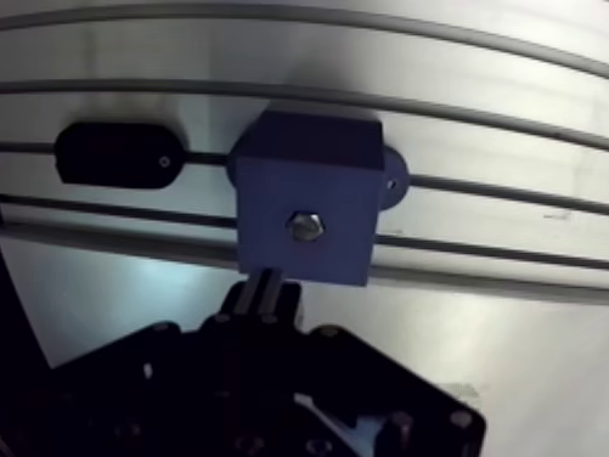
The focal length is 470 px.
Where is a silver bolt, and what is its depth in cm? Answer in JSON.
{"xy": [304, 224], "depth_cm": 24.3}
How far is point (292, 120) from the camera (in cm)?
26.8
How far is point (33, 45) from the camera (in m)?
0.25
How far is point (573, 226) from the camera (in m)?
0.32
